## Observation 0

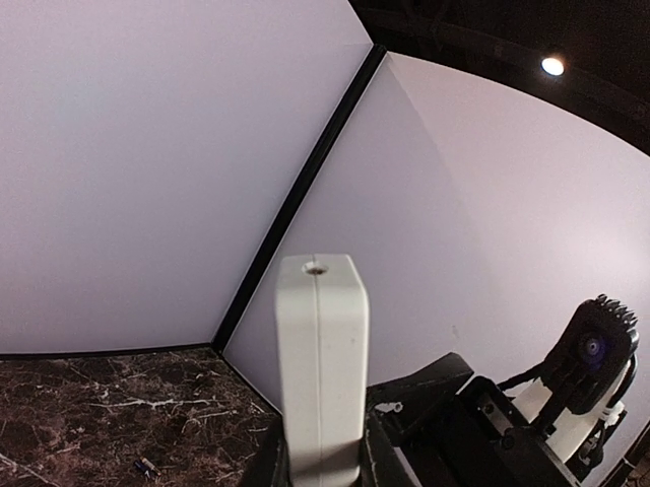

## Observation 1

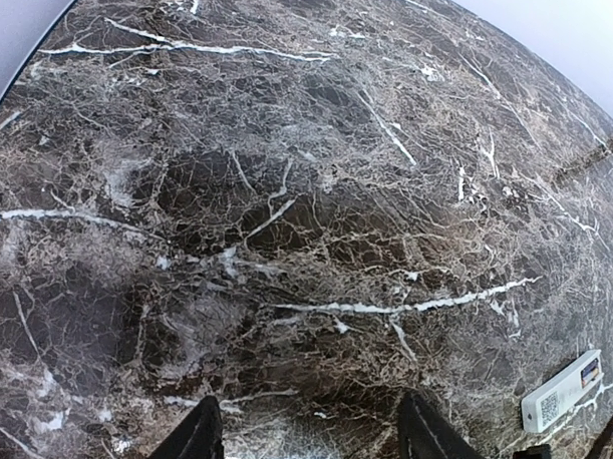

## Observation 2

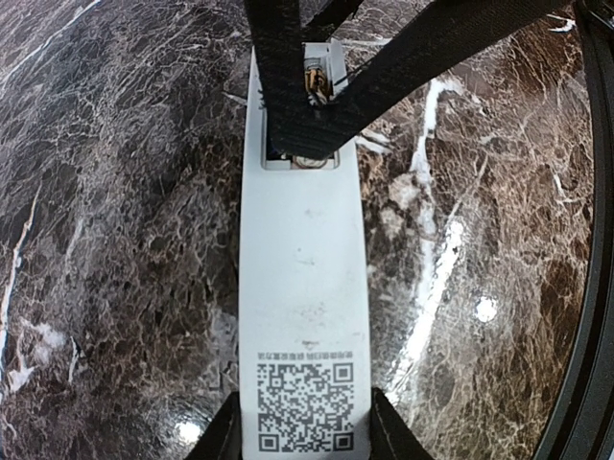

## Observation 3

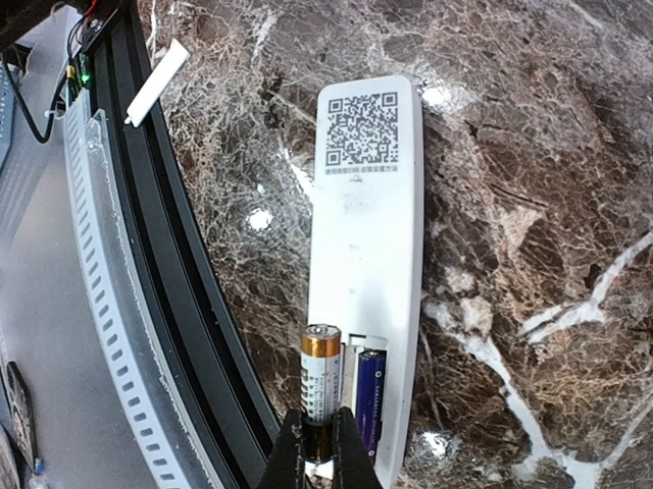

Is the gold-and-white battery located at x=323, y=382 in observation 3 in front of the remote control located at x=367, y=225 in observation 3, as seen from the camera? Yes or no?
yes
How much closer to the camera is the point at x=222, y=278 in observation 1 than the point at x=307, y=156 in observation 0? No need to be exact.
0.67m
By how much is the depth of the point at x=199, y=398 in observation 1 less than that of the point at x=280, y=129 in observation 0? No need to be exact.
0.58m
